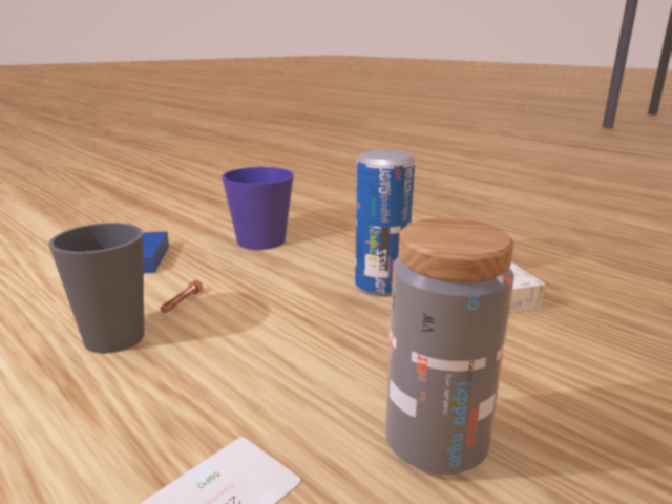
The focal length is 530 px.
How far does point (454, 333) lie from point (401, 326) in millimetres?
30

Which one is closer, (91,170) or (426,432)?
(426,432)

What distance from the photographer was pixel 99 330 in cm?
41.3

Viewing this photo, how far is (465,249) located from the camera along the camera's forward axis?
262 millimetres

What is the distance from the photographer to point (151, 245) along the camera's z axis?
58.8cm

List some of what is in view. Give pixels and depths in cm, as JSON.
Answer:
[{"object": "can", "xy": [381, 216], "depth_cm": 48.4}, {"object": "bolt", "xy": [183, 296], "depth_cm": 49.9}, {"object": "cup", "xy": [258, 205], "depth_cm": 59.8}, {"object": "jar", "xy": [447, 341], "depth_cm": 27.0}]

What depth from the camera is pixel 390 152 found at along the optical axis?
1.630 ft

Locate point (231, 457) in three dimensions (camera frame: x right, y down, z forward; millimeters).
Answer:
(-63, 123, 320)

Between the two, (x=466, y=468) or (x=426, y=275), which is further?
(x=466, y=468)

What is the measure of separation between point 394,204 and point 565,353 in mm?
188

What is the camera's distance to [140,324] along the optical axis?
0.436 meters

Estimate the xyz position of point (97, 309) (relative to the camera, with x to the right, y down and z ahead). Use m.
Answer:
(-0.181, 0.043, 0.404)

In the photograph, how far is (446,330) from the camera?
0.878ft

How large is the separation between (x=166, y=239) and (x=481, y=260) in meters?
0.453

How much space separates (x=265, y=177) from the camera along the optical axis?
662 millimetres

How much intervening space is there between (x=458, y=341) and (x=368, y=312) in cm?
22.3

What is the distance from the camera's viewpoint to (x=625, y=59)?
1.393m

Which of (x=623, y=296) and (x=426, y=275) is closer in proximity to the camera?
(x=426, y=275)
